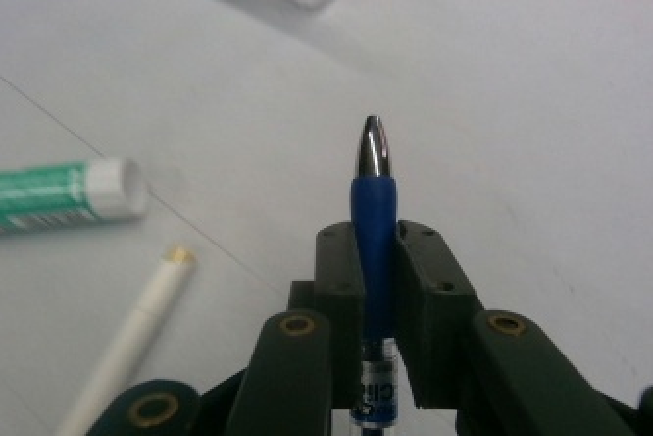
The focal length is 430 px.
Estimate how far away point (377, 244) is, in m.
0.101
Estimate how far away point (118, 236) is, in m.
0.184
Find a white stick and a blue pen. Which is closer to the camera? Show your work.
White stick: at (122, 356), depth ~ 15.6 cm
Blue pen: at (373, 183), depth ~ 10.3 cm
Comparison: 10.3 < 15.6
Answer: blue pen
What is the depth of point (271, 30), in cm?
22.5
